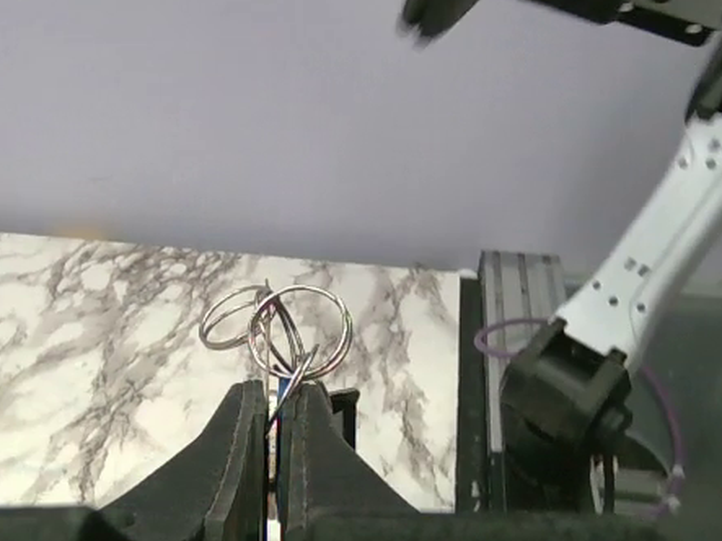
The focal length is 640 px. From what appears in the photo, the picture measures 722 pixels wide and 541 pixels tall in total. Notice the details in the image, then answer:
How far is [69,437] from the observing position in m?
0.565

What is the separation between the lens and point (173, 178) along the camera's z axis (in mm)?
786

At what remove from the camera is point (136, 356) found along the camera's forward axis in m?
0.651

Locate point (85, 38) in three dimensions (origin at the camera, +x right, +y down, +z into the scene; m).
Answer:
(-0.301, -0.254, 0.692)

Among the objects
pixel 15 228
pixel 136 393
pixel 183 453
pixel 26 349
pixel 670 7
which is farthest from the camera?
pixel 15 228

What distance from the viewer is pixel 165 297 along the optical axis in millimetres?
728

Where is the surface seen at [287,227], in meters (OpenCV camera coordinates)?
(-0.094, -0.054, 0.811)

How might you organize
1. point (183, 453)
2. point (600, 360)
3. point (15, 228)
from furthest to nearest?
point (15, 228) > point (600, 360) > point (183, 453)

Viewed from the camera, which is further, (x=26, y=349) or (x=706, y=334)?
(x=706, y=334)

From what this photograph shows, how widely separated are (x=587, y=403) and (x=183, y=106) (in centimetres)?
53.5

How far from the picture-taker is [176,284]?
74.8 cm

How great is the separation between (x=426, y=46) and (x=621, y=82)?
0.197 meters

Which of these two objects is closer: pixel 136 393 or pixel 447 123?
pixel 136 393

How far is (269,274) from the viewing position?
30.21 inches

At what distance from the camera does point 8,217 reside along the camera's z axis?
84.9 centimetres

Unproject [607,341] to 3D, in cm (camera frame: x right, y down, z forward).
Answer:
(17.0, 5.0, 45.5)

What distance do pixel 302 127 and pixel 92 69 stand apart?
24.6 centimetres

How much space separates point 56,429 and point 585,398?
1.520 ft

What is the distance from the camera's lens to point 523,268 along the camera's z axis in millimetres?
782

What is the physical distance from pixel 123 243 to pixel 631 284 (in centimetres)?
61.0

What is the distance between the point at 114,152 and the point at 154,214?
9.2 cm

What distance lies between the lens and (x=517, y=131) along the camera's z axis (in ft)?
2.326

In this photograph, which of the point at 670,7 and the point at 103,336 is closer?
the point at 670,7
